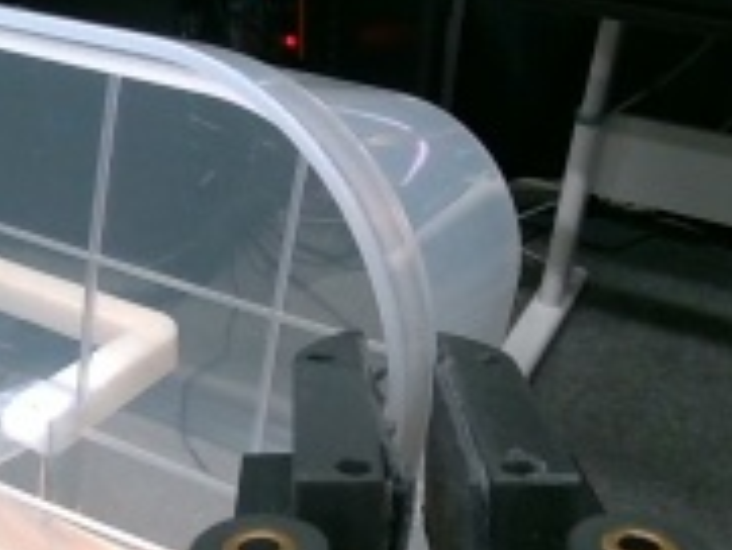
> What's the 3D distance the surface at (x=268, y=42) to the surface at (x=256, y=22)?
Looks like 0.07 metres.
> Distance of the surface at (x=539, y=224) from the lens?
About 1.81 metres.
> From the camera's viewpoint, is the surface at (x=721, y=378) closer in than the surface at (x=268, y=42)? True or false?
True
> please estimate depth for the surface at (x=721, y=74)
About 1.51 metres.
